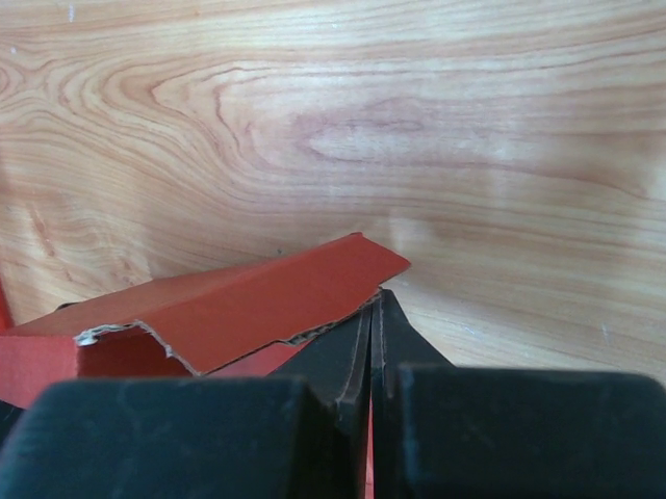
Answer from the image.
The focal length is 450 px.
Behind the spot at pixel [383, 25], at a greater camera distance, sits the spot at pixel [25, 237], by 20.2 cm.
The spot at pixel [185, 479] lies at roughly 3.1 cm from the camera.
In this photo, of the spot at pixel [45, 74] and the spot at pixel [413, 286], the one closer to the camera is the spot at pixel [413, 286].
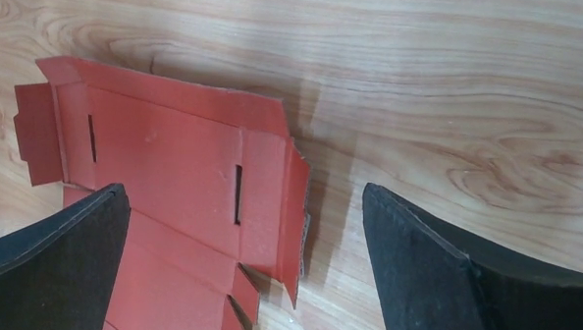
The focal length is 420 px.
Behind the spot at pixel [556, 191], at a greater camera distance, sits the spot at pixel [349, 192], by 3.8 cm.
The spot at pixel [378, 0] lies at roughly 16.7 cm from the camera.
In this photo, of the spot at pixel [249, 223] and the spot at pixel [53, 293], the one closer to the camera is the spot at pixel [53, 293].
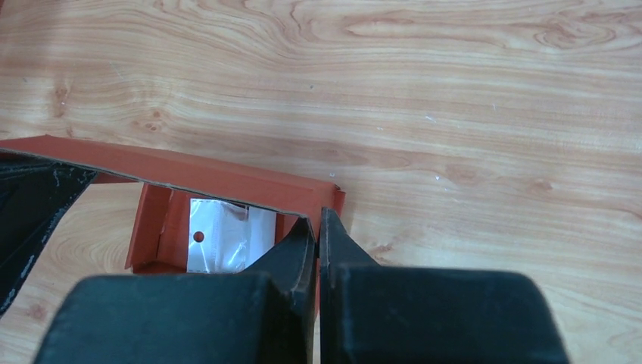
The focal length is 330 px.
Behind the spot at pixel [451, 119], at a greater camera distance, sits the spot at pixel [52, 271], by 3.5 cm.
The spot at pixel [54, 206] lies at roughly 14.0 cm from the camera.
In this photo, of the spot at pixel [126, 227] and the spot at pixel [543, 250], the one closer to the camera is the spot at pixel [543, 250].
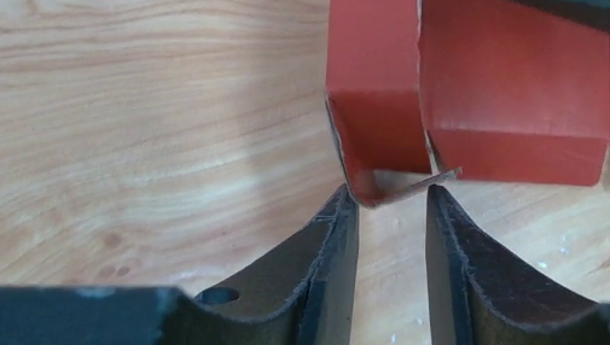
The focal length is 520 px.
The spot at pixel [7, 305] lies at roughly 3.7 cm from the camera.
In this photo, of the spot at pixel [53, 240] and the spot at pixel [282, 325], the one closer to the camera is the spot at pixel [282, 325].
